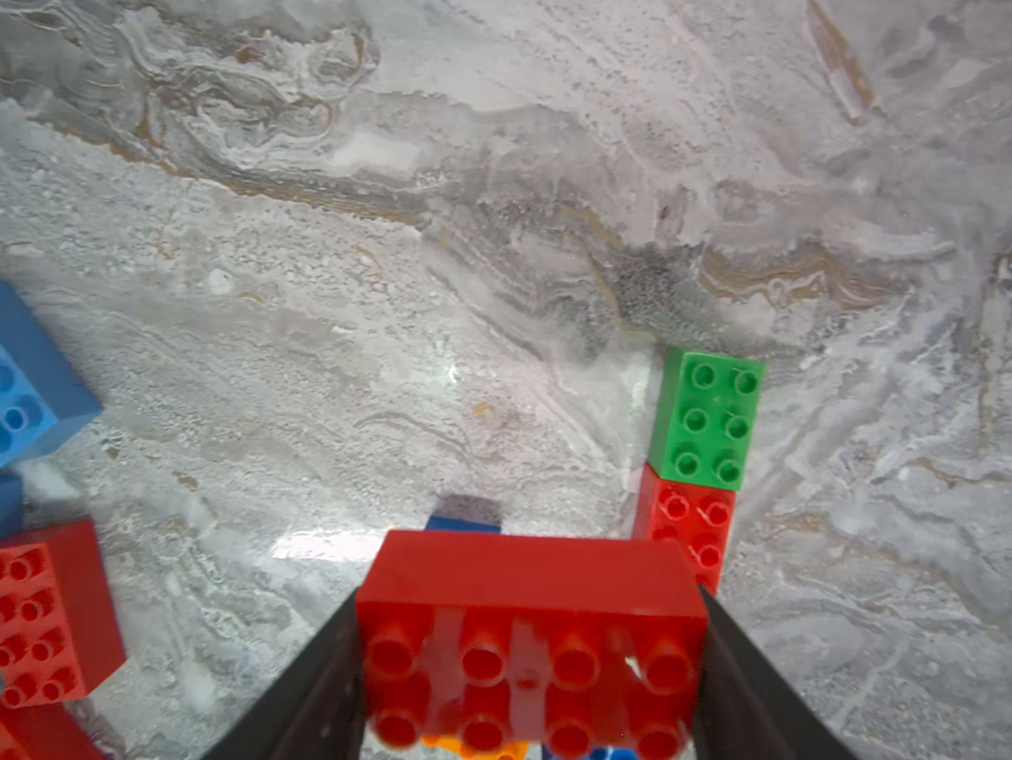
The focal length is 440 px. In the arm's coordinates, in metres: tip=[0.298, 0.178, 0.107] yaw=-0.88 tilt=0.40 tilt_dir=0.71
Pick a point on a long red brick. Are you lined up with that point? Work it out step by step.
Long red brick: pixel (535, 654)
Going straight down, the gripper lands at: (526, 610)
Offset right in the picture ~ 0.001 m
Offset up in the picture ~ 0.004 m
Picture right, in the arm's axes = (cos(yaw), sin(yaw)) = (cos(-0.88), sin(-0.88)) = (0.637, -0.771)
Picture up, in the arm's axes = (-sin(yaw), cos(yaw)) = (0.771, 0.637)
Move = offset right * picture right + offset up * picture up = 0.001 * (0.637, -0.771) + 0.004 * (0.771, 0.637) = (0.004, 0.002) m
Goal = tip + move = (0.298, 0.178) + (0.004, 0.002) = (0.302, 0.180) m
Distance to move = sqrt(0.004**2 + 0.002**2) = 0.004 m
Lined up (within 0.02 m)? 0.004 < 0.02, so yes
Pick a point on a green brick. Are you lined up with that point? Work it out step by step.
Green brick: pixel (707, 420)
Going straight down, the gripper lands at: (526, 610)
Offset right in the picture ~ 0.066 m
Offset up in the picture ~ 0.026 m
Picture right, in the arm's axes = (cos(yaw), sin(yaw)) = (cos(-0.88), sin(-0.88)) = (0.637, -0.771)
Picture up, in the arm's axes = (-sin(yaw), cos(yaw)) = (0.771, 0.637)
Move = offset right * picture right + offset up * picture up = 0.066 * (0.637, -0.771) + 0.026 * (0.771, 0.637) = (0.062, -0.034) m
Goal = tip + move = (0.298, 0.178) + (0.062, -0.034) = (0.360, 0.144) m
Distance to move = sqrt(0.062**2 + (-0.034)**2) = 0.071 m
Lined up (within 0.02 m)? 0.071 >= 0.02, so no
